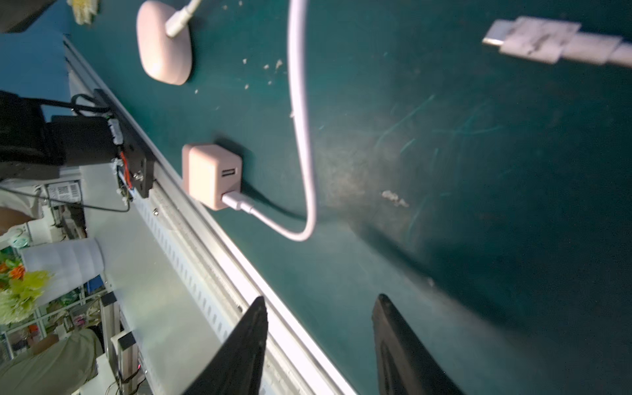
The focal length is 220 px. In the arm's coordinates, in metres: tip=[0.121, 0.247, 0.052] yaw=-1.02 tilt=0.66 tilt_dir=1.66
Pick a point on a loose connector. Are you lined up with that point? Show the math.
Loose connector: at (533, 39)
Going straight down, the gripper lands at: (362, 262)
Error right in the image ≈ 0.060 m
Error up in the image ≈ 0.100 m
Image right, in the arm's axes = (cos(yaw), sin(yaw)) = (cos(-1.02), sin(-1.02)) = (0.523, -0.852)
Image up, in the arm's axes = (-sin(yaw), cos(yaw)) = (0.852, 0.523)
Move = error right × image right + error up × image up = 0.060 × (0.523, -0.852) + 0.100 × (0.852, 0.523) = (0.117, 0.001) m
Target = tip + move = (0.121, 0.247) + (0.117, 0.001) = (0.238, 0.248) m
Distance to move = √(0.117² + 0.001²) = 0.117 m
Lined up (within 0.02 m)? 0.117 ≥ 0.02, so no
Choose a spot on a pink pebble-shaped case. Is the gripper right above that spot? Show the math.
Pink pebble-shaped case: at (163, 41)
Going straight down, the gripper lands at: (362, 262)
Error right in the image ≈ -0.165 m
Error up in the image ≈ 0.138 m
Image right, in the arm's axes = (cos(yaw), sin(yaw)) = (cos(-1.02), sin(-1.02)) = (0.523, -0.852)
Image up, in the arm's axes = (-sin(yaw), cos(yaw)) = (0.852, 0.523)
Move = error right × image right + error up × image up = -0.165 × (0.523, -0.852) + 0.138 × (0.852, 0.523) = (0.031, 0.213) m
Target = tip + move = (0.121, 0.247) + (0.031, 0.213) = (0.152, 0.460) m
Distance to move = √(0.031² + 0.213²) = 0.215 m
Lined up (within 0.02 m)? 0.215 ≥ 0.02, so no
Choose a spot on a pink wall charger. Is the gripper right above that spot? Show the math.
Pink wall charger: at (211, 174)
Going straight down, the gripper lands at: (362, 262)
Error right in the image ≈ -0.114 m
Error up in the image ≈ 0.042 m
Image right, in the arm's axes = (cos(yaw), sin(yaw)) = (cos(-1.02), sin(-1.02)) = (0.523, -0.852)
Image up, in the arm's axes = (-sin(yaw), cos(yaw)) = (0.852, 0.523)
Move = error right × image right + error up × image up = -0.114 × (0.523, -0.852) + 0.042 × (0.852, 0.523) = (-0.024, 0.119) m
Target = tip + move = (0.121, 0.247) + (-0.024, 0.119) = (0.097, 0.366) m
Distance to move = √((-0.024)² + 0.119²) = 0.121 m
Lined up (within 0.02 m)? 0.121 ≥ 0.02, so no
